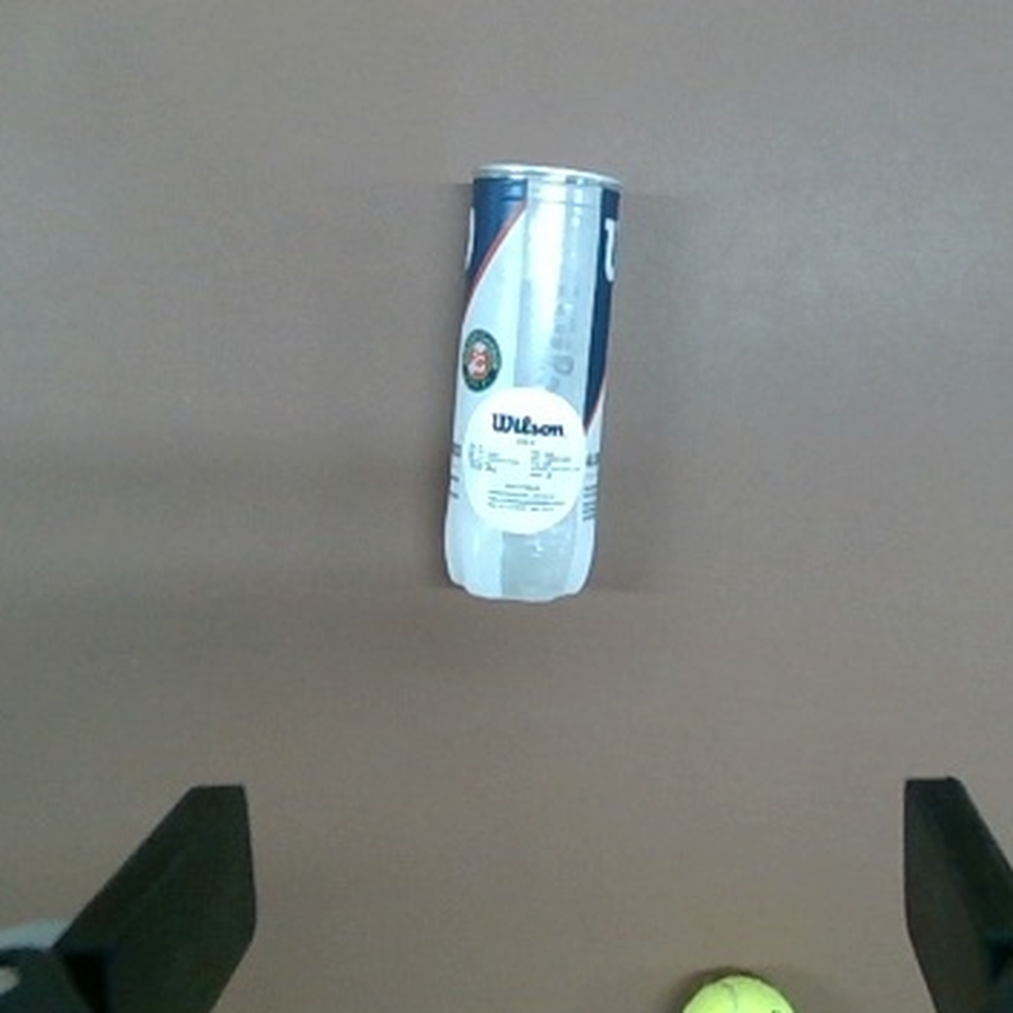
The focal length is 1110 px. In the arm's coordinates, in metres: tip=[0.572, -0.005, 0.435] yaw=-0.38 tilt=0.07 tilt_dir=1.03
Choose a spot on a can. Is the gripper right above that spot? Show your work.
Can: pixel (540, 225)
Going straight down, the gripper lands at: (616, 466)
Offset right in the image ~ -0.032 m
Offset up in the image ~ 0.123 m
Image right, in the arm's axes = (cos(yaw), sin(yaw)) = (cos(-0.38), sin(-0.38)) = (0.929, -0.371)
Image up, in the arm's axes = (-sin(yaw), cos(yaw)) = (0.371, 0.929)
Move = offset right * image right + offset up * image up = -0.032 * (0.929, -0.371) + 0.123 * (0.371, 0.929) = (0.016, 0.126) m
New position = tip + move = (0.572, -0.005) + (0.016, 0.126) = (0.588, 0.121) m
Distance to move = sqrt(0.016**2 + 0.126**2) = 0.127 m
Lined up (within 0.02 m)? 0.127 >= 0.02, so no
